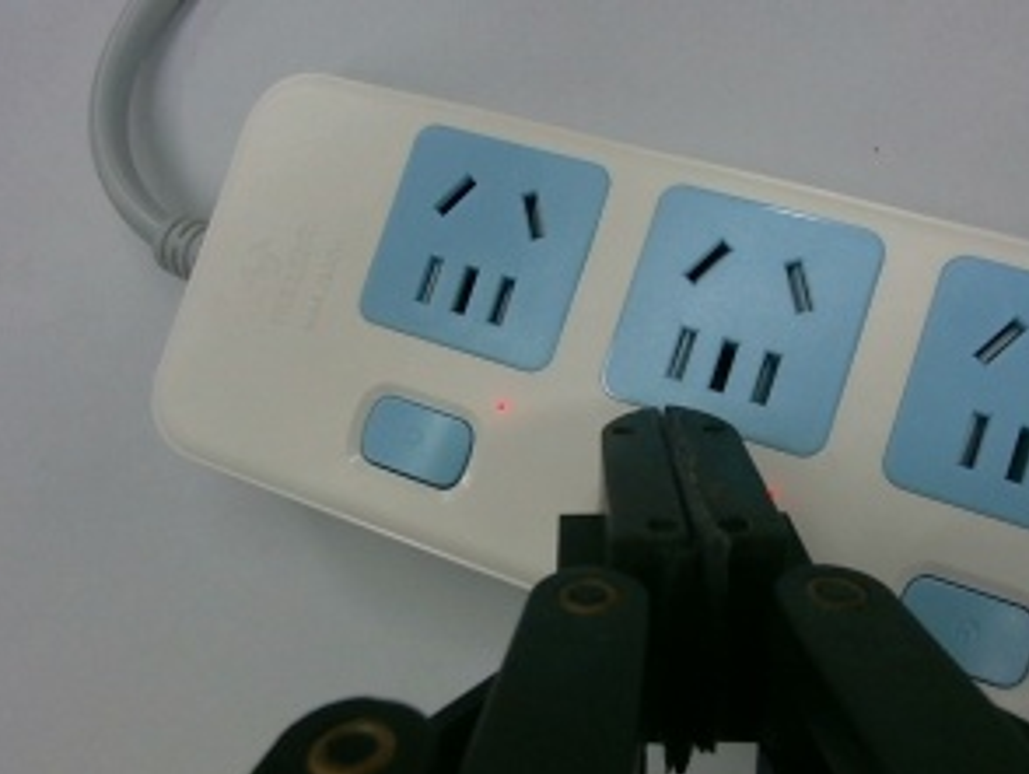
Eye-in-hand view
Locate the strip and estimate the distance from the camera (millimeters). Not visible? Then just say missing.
x=295, y=264, 127 mm

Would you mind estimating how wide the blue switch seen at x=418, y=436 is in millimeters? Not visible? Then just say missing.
Roughly 11 mm

